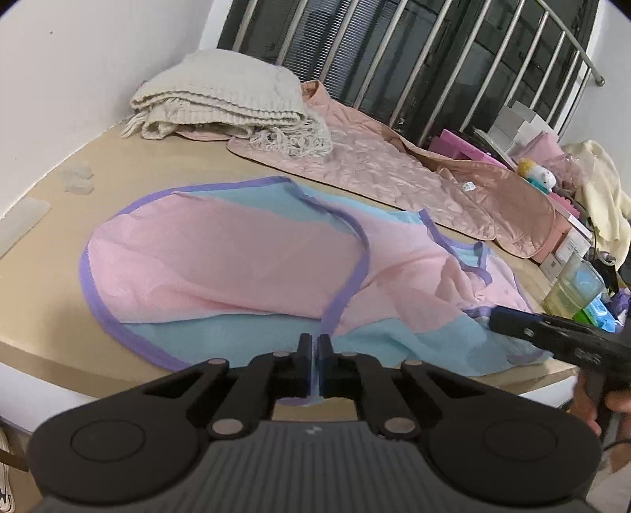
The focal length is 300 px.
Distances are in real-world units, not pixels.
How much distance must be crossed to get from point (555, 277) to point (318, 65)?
860 millimetres

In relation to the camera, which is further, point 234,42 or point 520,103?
point 520,103

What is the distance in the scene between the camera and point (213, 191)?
0.975ft

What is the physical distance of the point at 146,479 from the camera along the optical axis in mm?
38

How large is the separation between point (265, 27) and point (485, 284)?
2.900ft

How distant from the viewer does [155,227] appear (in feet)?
0.74

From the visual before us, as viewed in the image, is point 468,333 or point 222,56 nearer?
point 468,333

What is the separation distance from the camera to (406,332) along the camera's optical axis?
224mm

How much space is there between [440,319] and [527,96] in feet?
3.85

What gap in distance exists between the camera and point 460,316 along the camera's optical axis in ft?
0.84

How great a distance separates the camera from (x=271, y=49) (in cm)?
69.5

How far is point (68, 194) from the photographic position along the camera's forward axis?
0.21m

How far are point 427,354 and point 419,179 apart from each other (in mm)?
512

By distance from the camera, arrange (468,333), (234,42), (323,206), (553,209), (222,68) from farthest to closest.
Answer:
(234,42) → (553,209) → (222,68) → (323,206) → (468,333)

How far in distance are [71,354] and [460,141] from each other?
1000 mm

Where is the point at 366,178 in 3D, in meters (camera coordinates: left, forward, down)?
(-0.085, 0.472, -0.149)

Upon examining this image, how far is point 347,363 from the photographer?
99 mm

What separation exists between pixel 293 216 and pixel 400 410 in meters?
0.27

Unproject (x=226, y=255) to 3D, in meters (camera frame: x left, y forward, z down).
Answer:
(0.072, 0.231, -0.011)

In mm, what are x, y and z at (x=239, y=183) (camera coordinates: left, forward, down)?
(89, 327, -99)

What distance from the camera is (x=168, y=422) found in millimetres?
56

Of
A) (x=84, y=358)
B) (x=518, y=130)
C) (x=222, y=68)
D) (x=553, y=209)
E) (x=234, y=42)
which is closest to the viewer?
(x=84, y=358)

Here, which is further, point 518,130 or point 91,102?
point 518,130
